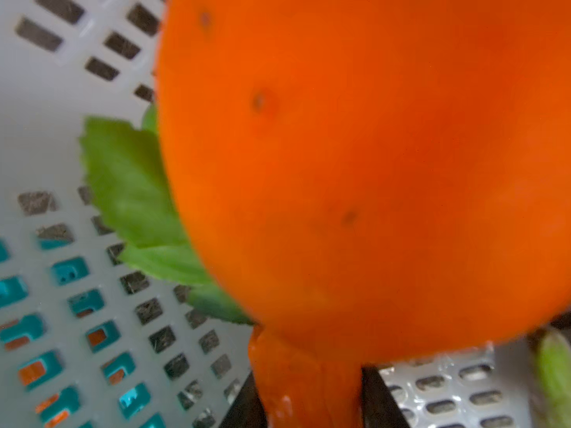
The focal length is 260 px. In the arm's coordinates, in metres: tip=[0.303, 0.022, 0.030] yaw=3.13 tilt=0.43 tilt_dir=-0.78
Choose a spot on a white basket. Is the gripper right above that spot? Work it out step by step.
White basket: pixel (44, 62)
Spot straight below the gripper: (312, 380)
Gap right in the picture: about -0.065 m
Gap up in the picture: about 0.096 m
Picture right, in the arm's axes = (cos(yaw), sin(yaw)) = (cos(3.13), sin(3.13)) = (-1.000, 0.012)
Picture up, in the arm's axes = (-sin(yaw), cos(yaw)) = (-0.012, -1.000)
Move = gap right * picture right + gap up * picture up = -0.065 * (-1.000, 0.012) + 0.096 * (-0.012, -1.000) = (0.064, -0.097) m
New position = tip + move = (0.303, 0.022) + (0.064, -0.097) = (0.367, -0.075) m
Distance to move = sqrt(0.064^2 + (-0.097)^2) = 0.116 m
Lined up (within 0.02 m)? 0.116 >= 0.02, so no
